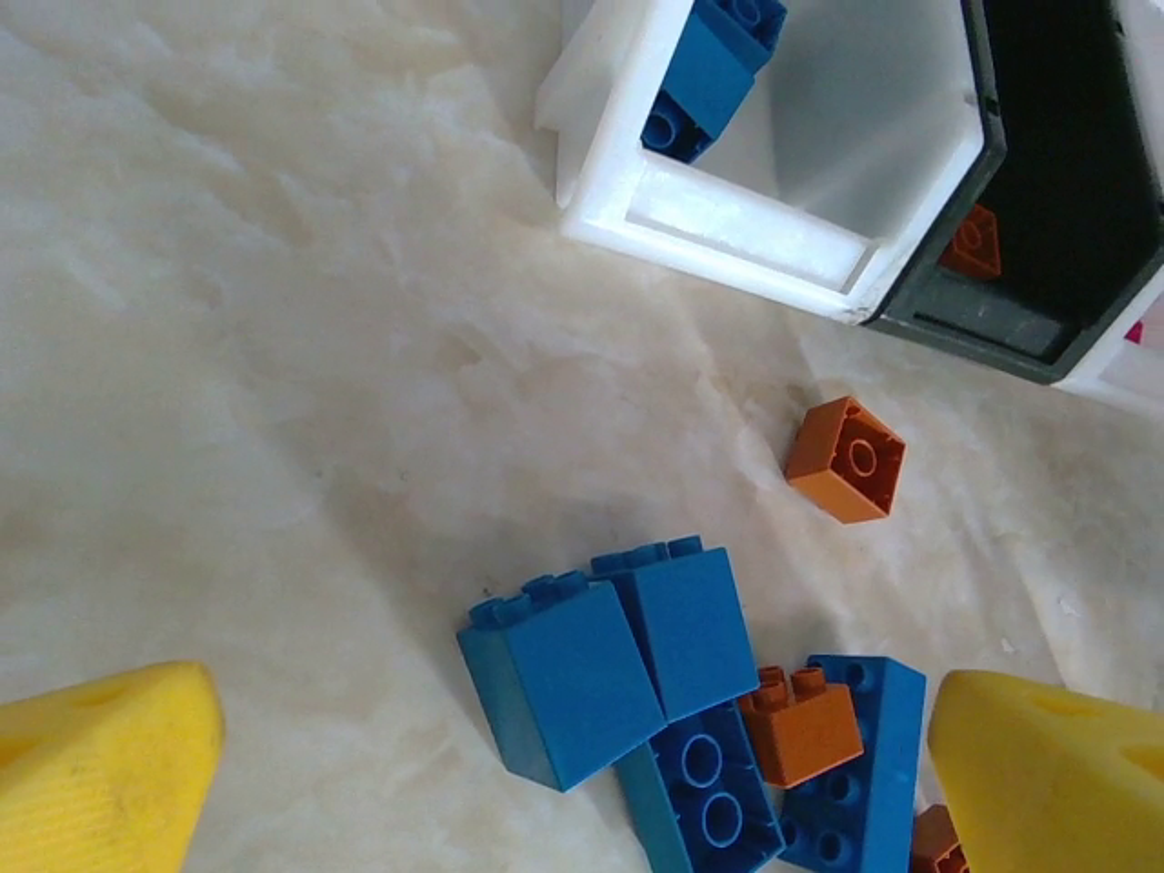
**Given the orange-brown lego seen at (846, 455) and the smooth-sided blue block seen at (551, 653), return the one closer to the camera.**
smooth-sided blue block

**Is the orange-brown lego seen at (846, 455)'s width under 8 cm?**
yes

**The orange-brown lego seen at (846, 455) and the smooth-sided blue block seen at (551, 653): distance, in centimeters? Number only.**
13.3

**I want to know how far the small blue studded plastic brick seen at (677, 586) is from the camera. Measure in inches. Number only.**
7.3

